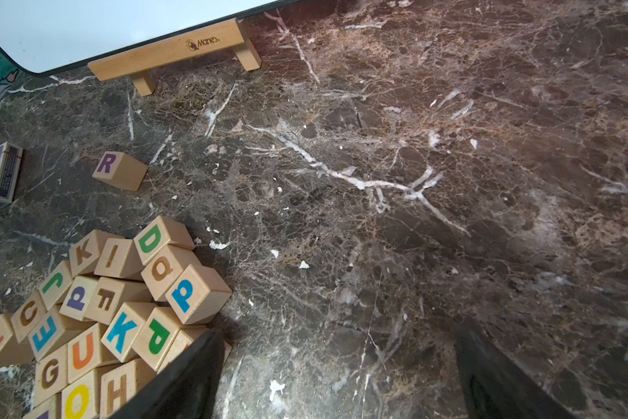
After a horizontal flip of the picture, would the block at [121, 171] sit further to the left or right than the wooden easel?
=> Right.
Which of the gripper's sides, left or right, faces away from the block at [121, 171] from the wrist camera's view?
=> Right.
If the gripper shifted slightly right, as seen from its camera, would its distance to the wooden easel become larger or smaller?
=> Larger.
